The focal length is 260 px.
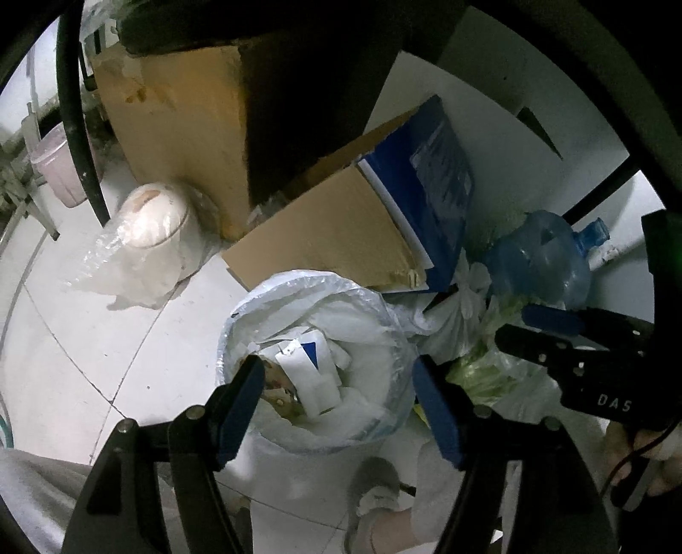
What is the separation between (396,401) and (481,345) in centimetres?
19.7

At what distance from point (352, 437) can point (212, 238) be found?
0.52 m

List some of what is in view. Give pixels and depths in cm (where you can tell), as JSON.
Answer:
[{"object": "blue-printed cardboard box", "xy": [418, 200], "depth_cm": 24.4}, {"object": "big brown carton", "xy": [179, 123], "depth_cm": 30.5}, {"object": "blue water jug", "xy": [541, 260]}, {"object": "white foam block", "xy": [319, 383], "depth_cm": 40.9}, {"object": "bagged white pot", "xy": [149, 217], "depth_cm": 36.6}, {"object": "round trash bin", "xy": [232, 323], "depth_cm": 28.2}]

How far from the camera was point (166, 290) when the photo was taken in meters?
0.48

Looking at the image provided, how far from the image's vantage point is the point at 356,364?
40.9 centimetres

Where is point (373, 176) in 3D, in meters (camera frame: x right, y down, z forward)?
(0.032, -0.101, 0.215)

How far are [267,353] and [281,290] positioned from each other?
0.15 meters

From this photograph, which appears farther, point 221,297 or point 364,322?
point 221,297

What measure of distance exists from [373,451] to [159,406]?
1.589ft

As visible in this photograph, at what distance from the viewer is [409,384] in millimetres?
313

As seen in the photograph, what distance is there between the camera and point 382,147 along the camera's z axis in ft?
0.69

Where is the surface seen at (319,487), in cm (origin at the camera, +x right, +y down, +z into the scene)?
(-3.8, 42.3, 44.7)

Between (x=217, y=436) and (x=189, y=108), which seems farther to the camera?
(x=189, y=108)

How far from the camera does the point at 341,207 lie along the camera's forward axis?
250mm

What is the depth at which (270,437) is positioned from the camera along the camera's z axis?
246 millimetres

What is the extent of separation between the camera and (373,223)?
24.4cm

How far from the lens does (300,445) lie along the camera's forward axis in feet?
0.84

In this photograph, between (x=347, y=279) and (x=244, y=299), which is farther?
(x=347, y=279)
